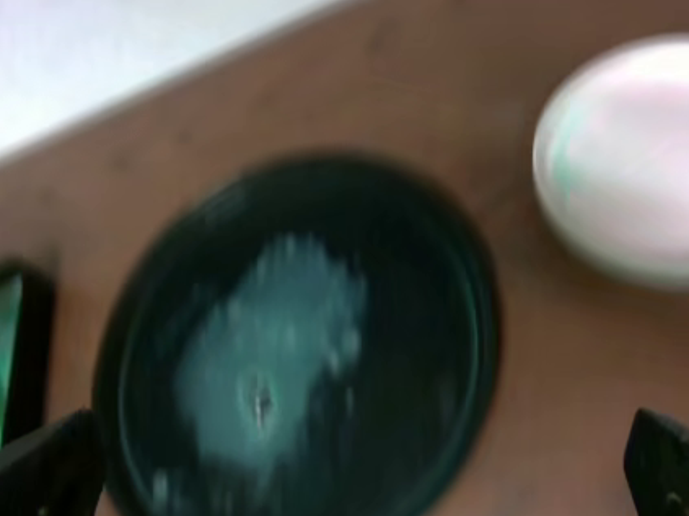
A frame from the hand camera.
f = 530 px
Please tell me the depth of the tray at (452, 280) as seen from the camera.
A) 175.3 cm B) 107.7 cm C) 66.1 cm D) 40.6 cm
D
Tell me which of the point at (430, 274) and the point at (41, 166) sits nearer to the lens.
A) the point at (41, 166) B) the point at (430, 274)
B
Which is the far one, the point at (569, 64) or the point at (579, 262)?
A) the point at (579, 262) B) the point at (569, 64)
B
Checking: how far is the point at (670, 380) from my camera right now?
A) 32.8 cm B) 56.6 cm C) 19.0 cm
A
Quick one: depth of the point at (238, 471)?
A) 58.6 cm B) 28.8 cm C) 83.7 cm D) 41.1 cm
D
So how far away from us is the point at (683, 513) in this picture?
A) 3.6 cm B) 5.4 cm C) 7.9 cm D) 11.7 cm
C
